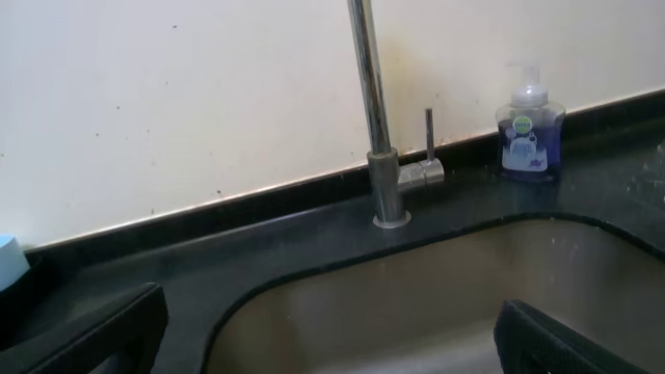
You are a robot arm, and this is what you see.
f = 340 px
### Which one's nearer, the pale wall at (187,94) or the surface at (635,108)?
the pale wall at (187,94)

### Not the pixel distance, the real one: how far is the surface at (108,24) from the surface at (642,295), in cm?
65 cm

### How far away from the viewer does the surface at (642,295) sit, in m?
0.33 m

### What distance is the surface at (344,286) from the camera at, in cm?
40 cm

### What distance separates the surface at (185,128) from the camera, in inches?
18 in

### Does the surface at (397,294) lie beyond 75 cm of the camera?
no

